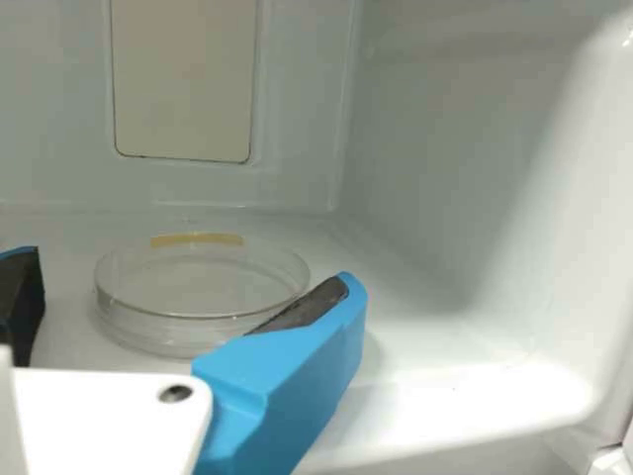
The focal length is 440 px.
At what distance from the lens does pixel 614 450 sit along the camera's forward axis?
148 millimetres

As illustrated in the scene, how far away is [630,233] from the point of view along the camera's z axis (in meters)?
0.13
